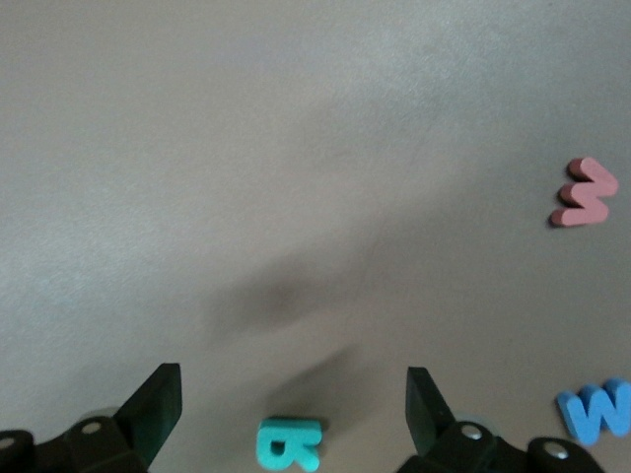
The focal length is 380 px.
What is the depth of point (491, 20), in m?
0.185
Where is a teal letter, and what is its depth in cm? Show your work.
Location: (290, 443)
Edge pixels: (256, 442), (317, 446)
Size in pixels = sqrt((317 - 256)^2 + (446 - 442)^2) = 61 px
Actual size: about 3.4 cm
Depth = focal length * actual size / size in pixels = 380 * 3.4 / 61 = 21.2 cm
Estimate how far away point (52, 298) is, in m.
0.189
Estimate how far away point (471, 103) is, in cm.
19.0
